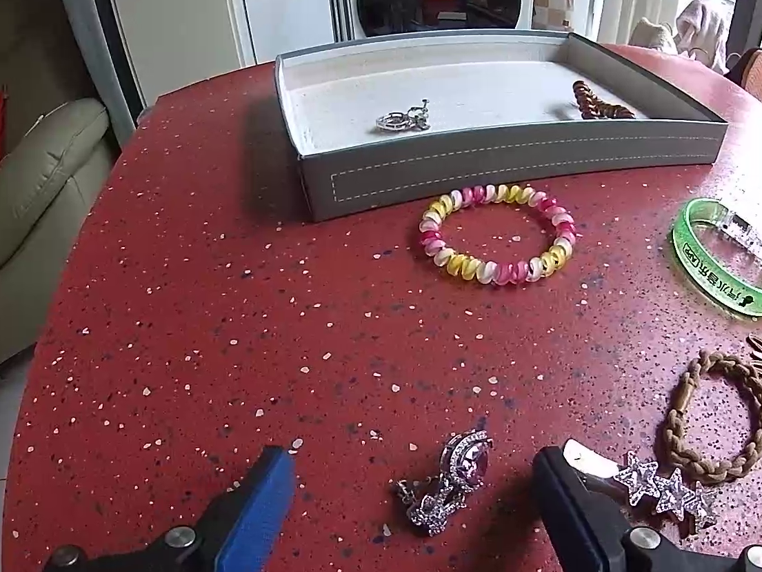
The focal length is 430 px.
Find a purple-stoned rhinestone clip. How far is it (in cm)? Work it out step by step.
Position in the image: (448, 479)
Edge pixels: (405, 515), (487, 451)
Apparent span = √((487 - 405)² + (515 - 451)²) = 104 px
Real span ≈ 2.9 cm
Depth = focal length × real span / apparent span = 430 × 2.9 / 104 = 12.0 cm
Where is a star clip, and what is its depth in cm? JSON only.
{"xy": [664, 488], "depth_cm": 10.9}
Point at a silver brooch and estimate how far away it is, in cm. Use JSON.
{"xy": [403, 119], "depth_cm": 24.4}
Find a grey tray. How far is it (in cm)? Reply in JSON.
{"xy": [502, 165], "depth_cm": 20.1}
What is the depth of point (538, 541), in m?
0.112
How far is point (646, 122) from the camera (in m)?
0.197
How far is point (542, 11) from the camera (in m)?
1.051
